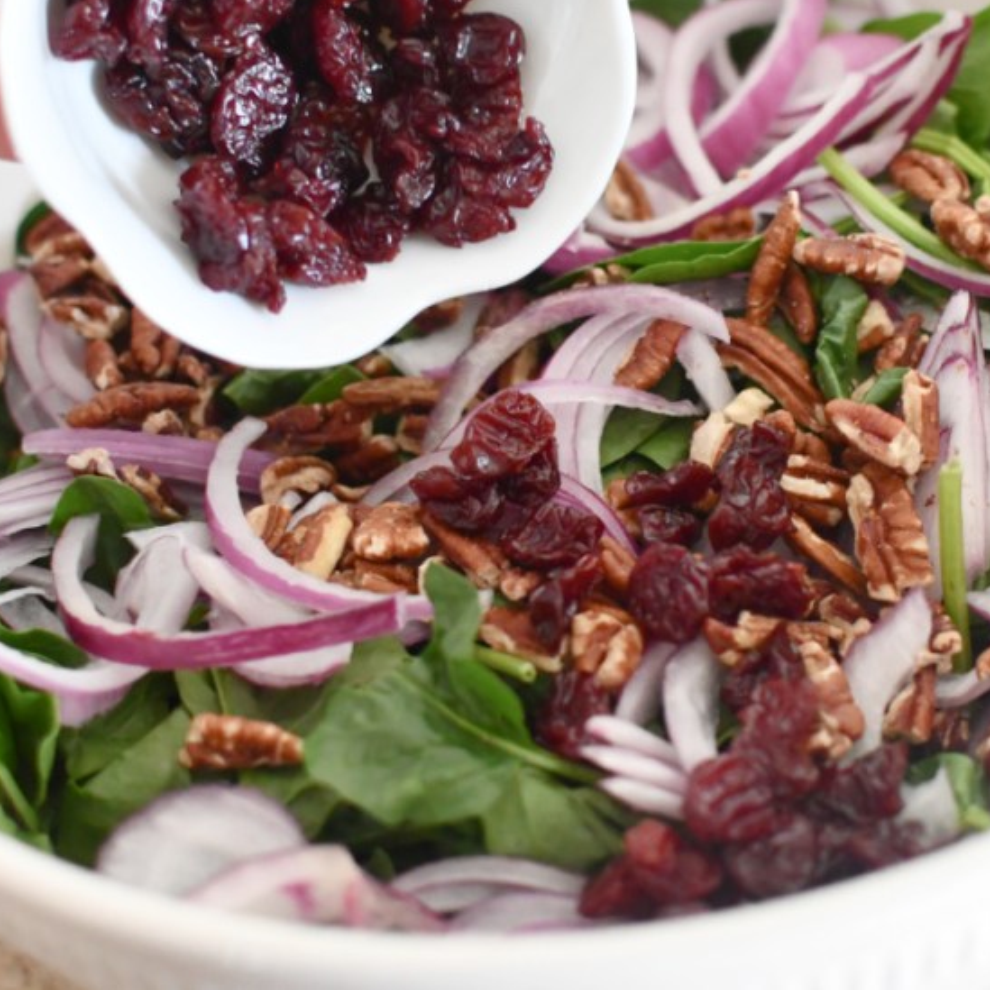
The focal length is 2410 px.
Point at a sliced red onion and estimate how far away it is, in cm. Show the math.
Location: (554, 318)
Edge pixels: (439, 395), (678, 293)
Size in the image = sqrt((678 - 439)^2 + (395 - 293)^2) = 260 px
Real size: about 4.7 cm
Depth = focal length * real size / size in the image = 2410 * 4.7 / 260 = 43.6 cm
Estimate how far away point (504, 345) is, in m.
0.432
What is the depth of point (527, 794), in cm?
36.6
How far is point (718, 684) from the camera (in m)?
0.390
